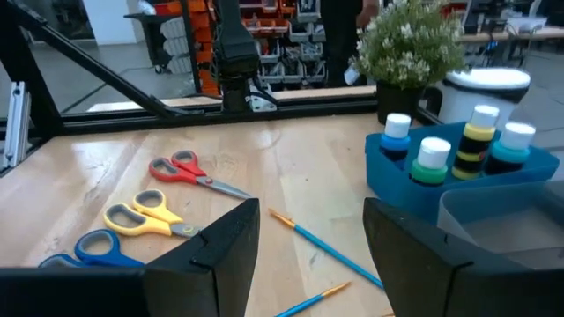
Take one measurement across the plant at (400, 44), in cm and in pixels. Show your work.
Physical span ≈ 15.7 cm
Edges: (357, 44), (460, 44)
Apparent span = 460 - 357 = 103 px
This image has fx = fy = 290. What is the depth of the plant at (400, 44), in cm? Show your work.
Distance from the camera = focal length · physical span / apparent span = 290 · 15.7 / 103 = 44.2 cm
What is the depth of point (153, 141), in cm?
52.6
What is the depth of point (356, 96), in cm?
64.9
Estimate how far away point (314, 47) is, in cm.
206.1
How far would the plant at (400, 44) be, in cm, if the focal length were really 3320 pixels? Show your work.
Distance from the camera = focal length · physical span / apparent span = 3320 · 15.7 / 103 = 506.1 cm
